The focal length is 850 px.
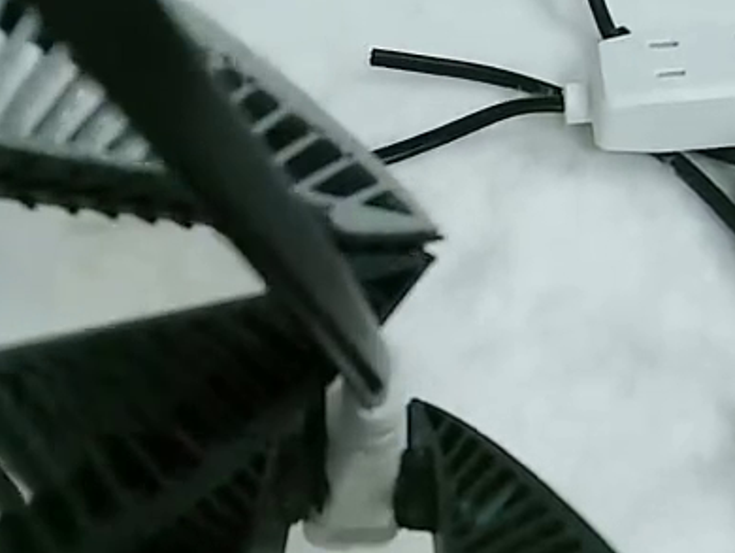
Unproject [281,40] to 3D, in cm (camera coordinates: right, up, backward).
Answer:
(-2.9, 8.1, -29.8)

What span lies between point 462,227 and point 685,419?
80 millimetres

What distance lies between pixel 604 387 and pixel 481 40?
12.9 cm

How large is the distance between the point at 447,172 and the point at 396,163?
1.6 centimetres

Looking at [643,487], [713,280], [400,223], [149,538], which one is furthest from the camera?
[713,280]

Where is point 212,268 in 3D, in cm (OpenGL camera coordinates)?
(-4.5, 0.2, -24.9)

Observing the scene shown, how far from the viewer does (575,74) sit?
272mm

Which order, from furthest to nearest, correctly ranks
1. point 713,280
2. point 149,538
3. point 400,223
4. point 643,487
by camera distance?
point 713,280 → point 643,487 → point 400,223 → point 149,538

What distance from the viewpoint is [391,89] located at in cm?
27.9

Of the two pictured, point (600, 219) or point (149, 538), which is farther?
point (600, 219)

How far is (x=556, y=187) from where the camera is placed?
0.25 meters

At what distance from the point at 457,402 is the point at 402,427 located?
97 mm

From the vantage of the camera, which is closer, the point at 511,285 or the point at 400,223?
the point at 400,223

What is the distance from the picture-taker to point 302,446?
12.2 cm

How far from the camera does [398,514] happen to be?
0.412 feet

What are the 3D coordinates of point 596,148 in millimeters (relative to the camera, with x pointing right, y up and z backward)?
(68, 38, -254)

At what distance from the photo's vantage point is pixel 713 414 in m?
0.21

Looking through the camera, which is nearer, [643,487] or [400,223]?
[400,223]

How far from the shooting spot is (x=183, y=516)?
10.4 centimetres

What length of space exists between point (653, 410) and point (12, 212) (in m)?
0.20

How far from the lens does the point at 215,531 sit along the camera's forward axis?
0.336 feet

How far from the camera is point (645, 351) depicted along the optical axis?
21.8cm

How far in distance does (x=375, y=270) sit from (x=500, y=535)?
1.48 inches
